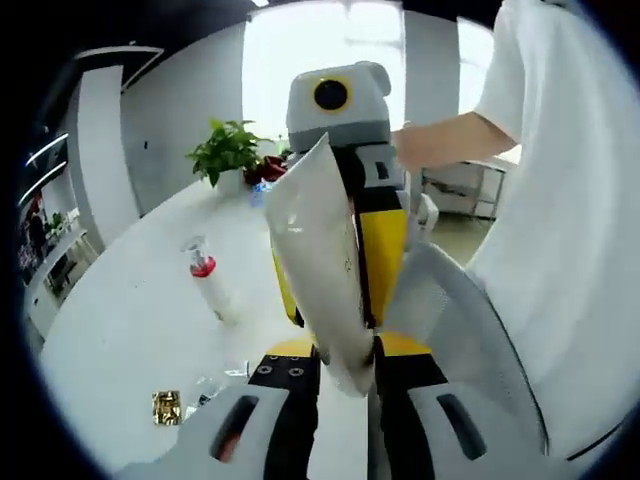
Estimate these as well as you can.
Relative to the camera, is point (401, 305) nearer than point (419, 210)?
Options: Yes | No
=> Yes
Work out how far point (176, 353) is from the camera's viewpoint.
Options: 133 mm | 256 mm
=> 256 mm
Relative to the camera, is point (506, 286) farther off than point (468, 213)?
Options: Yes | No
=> No
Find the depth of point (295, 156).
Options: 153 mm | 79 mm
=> 153 mm
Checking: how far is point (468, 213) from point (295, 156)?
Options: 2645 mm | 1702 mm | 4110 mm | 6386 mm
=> 2645 mm
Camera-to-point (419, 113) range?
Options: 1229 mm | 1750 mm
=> 1750 mm
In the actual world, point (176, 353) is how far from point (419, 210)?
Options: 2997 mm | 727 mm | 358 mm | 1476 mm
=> 1476 mm
